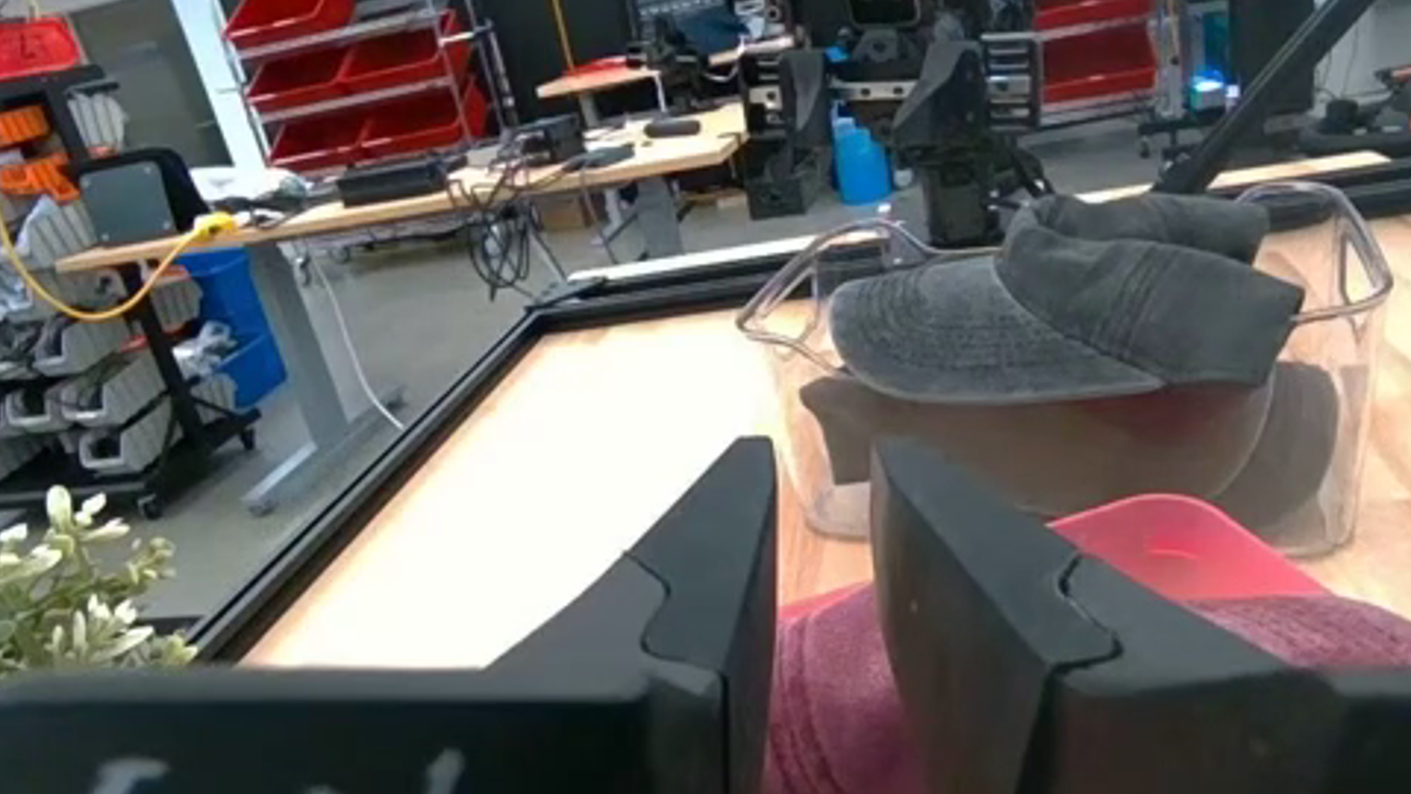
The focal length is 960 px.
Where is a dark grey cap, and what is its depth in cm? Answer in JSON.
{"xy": [1068, 316], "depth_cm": 36.9}
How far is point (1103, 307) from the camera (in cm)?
36.1
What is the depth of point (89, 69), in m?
2.597
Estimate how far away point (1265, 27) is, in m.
3.455
